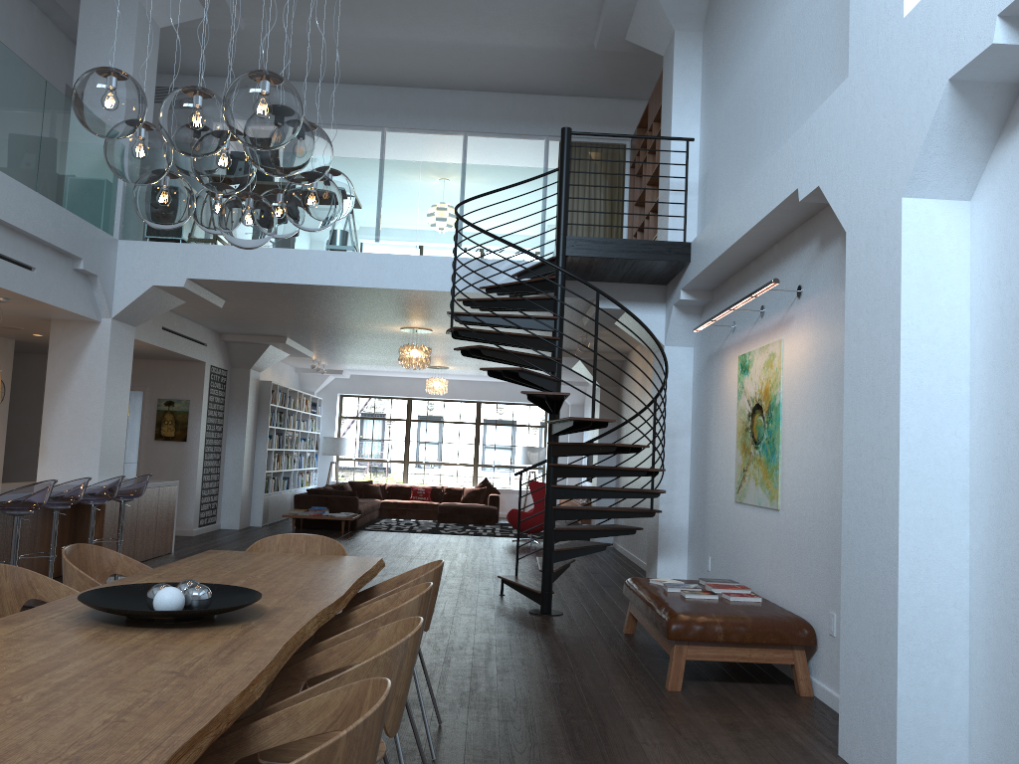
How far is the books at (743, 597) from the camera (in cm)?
598.7
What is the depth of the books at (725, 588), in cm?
631.8
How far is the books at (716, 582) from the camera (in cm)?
663.6
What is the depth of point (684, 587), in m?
6.251
